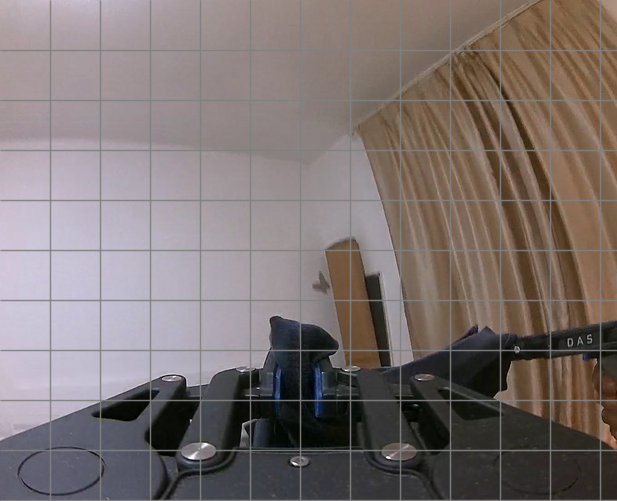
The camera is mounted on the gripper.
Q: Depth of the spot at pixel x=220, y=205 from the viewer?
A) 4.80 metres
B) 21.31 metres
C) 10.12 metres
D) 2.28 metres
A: D) 2.28 metres
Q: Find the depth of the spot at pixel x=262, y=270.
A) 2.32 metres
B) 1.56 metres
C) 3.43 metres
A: A) 2.32 metres
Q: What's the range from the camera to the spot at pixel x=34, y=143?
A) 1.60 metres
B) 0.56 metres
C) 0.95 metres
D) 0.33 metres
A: A) 1.60 metres
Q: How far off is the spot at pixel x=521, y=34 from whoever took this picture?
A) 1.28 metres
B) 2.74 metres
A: A) 1.28 metres
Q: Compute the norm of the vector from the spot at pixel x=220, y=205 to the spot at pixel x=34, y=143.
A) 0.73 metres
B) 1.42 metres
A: B) 1.42 metres
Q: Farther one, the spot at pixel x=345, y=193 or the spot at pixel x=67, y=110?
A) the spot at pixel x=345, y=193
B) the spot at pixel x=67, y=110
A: A) the spot at pixel x=345, y=193
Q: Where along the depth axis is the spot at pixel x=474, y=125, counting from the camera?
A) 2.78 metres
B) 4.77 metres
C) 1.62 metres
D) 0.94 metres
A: C) 1.62 metres
